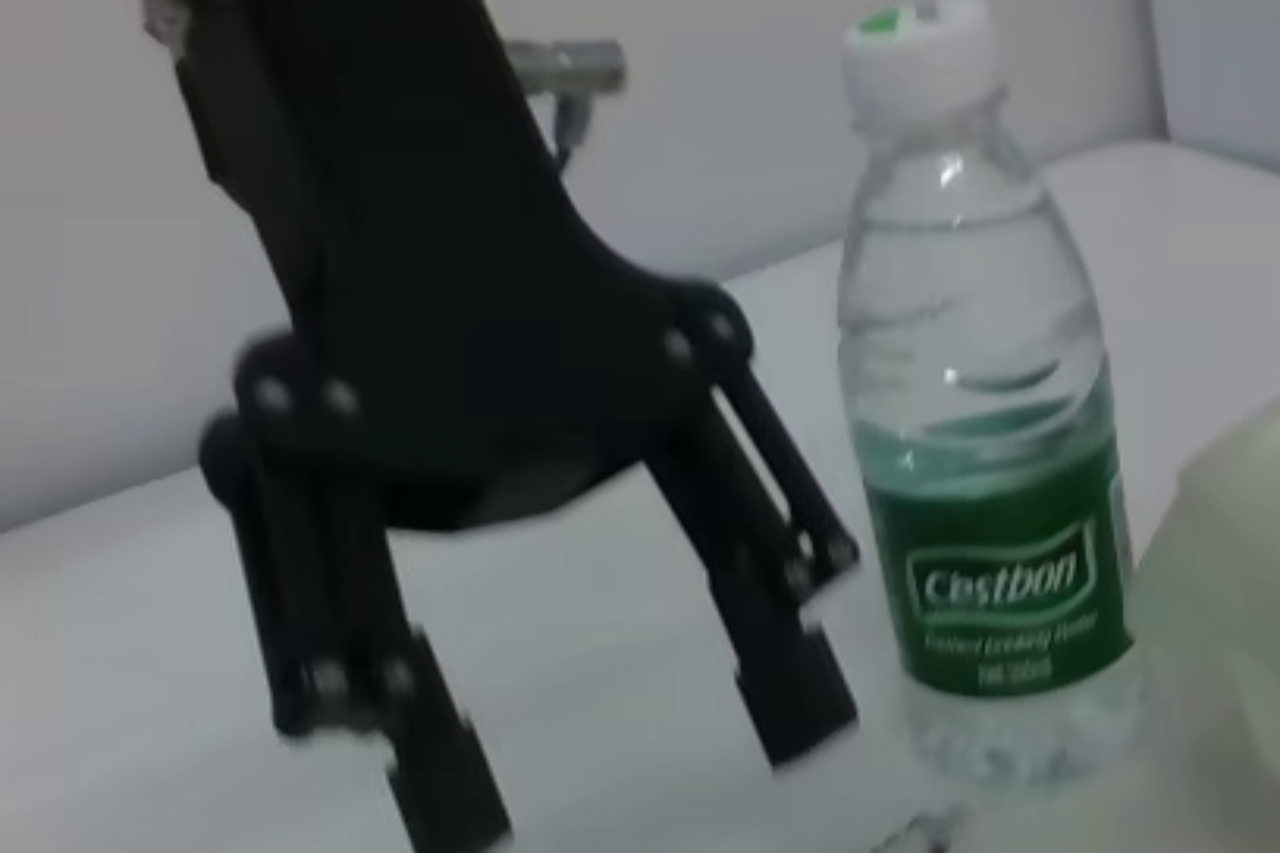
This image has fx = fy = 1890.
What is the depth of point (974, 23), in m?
0.386
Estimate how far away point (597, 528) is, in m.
0.652
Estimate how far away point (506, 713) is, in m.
0.554
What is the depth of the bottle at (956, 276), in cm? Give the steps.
Real size ~ 17.8 cm
Edges: (905, 4), (1051, 781)
Size in the image = sqrt((1051 - 905)**2 + (781 - 4)**2) = 791 px
Depth = focal length * real size / size in the image = 1890 * 17.8 / 791 = 42.5 cm
